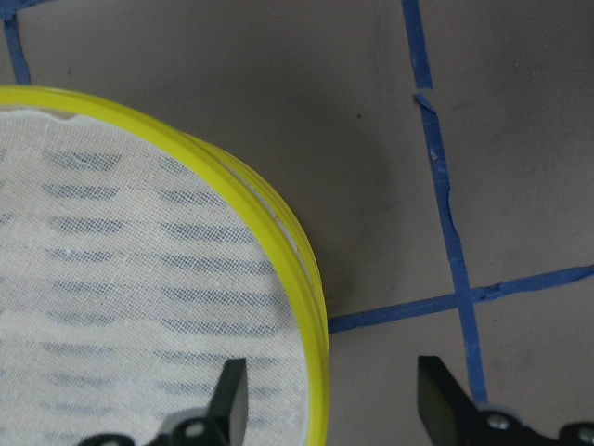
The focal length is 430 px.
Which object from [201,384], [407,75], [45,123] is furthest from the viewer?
[407,75]

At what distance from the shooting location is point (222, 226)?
173 mm

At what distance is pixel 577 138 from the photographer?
0.876 ft

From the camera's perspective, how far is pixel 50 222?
184 millimetres

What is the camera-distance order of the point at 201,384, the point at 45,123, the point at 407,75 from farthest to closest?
the point at 407,75
the point at 201,384
the point at 45,123

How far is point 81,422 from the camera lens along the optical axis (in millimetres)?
193

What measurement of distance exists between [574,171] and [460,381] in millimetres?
152

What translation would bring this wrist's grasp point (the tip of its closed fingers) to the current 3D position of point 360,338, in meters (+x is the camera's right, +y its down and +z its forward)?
(0.028, 0.016, 0.118)

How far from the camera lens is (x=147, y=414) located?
0.192 meters

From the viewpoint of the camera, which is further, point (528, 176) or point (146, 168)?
point (528, 176)

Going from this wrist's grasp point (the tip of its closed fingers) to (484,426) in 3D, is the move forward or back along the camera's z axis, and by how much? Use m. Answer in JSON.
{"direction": "back", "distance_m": 0.054}

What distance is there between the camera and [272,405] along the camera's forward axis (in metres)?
0.186

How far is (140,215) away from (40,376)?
88mm

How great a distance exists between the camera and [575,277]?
27.5cm

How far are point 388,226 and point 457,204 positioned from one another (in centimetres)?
4.5

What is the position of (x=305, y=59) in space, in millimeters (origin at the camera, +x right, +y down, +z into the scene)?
(5, -101, 263)

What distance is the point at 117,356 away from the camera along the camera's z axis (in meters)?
0.191

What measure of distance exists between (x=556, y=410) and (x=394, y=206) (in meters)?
0.173

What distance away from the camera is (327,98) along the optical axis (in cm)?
26.5

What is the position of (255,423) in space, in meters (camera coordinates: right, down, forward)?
(-0.018, 0.086, 0.187)

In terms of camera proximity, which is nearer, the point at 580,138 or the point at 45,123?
the point at 45,123

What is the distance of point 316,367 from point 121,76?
21.3 centimetres

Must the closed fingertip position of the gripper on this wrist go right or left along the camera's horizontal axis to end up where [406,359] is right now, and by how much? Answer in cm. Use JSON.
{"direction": "right", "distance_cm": 5.8}

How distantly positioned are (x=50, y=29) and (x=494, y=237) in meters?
0.303

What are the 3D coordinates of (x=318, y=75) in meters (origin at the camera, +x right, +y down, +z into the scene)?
(0.013, -0.091, 0.264)

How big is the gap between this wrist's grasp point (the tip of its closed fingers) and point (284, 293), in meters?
0.037

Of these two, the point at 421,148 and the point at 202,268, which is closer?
the point at 202,268
